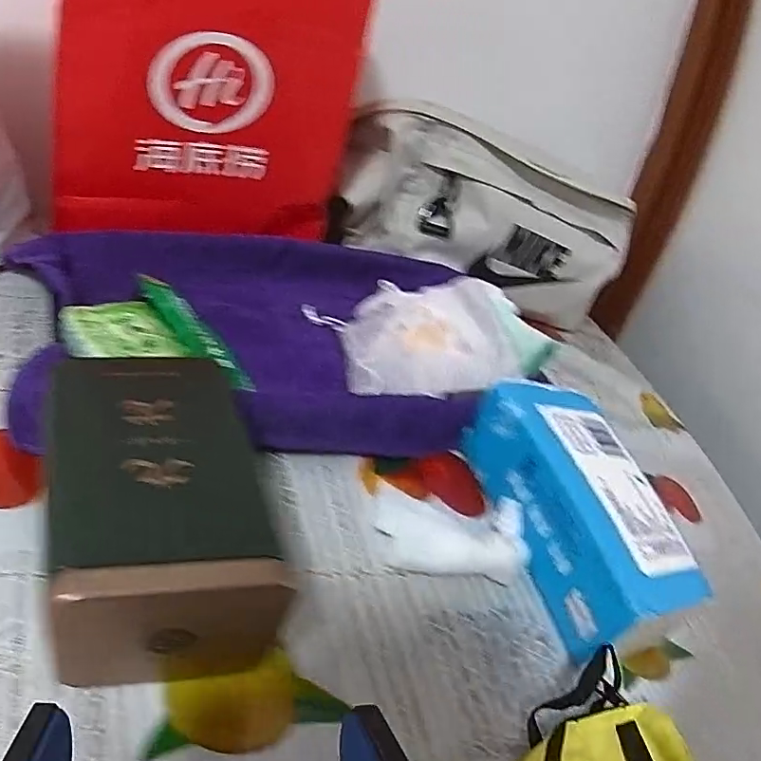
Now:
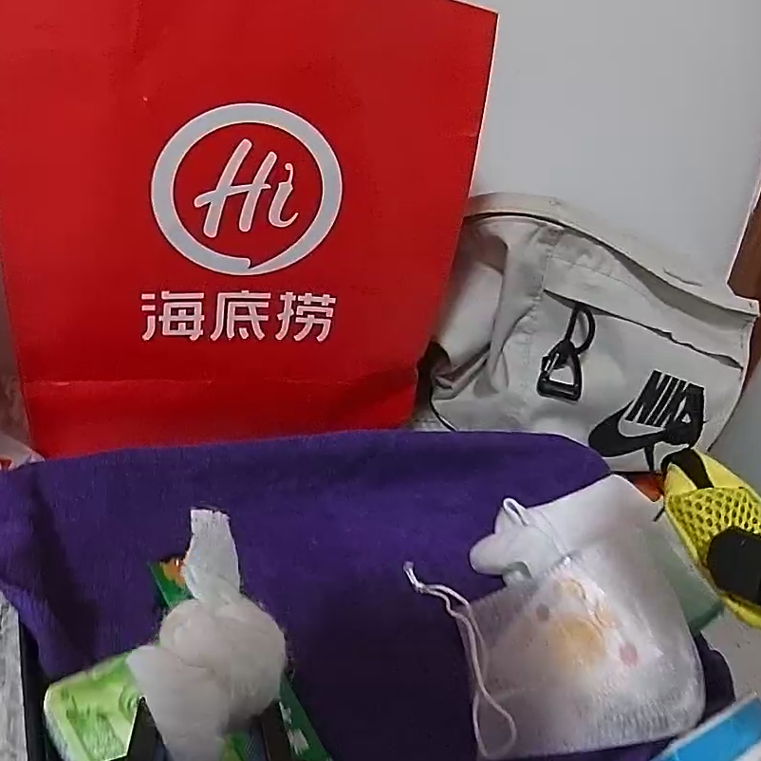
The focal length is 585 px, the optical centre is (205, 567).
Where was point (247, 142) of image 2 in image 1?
[213, 54]
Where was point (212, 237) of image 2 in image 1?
[187, 108]
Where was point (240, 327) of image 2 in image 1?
[201, 166]
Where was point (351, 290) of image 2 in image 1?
[276, 148]
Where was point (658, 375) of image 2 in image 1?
[520, 229]
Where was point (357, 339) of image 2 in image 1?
[279, 181]
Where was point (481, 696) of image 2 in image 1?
[353, 363]
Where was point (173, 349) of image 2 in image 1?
[155, 177]
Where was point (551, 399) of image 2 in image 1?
[429, 237]
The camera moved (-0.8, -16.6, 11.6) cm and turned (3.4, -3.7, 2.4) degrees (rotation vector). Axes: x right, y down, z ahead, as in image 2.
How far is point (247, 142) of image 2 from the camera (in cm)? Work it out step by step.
Same point in image 1: (213, 54)
Lens distortion: too large to triangulate
Depth ≈ 19.9 cm
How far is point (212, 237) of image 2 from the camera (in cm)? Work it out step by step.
Same point in image 1: (187, 108)
Lens distortion: too large to triangulate
Depth ≈ 23.3 cm
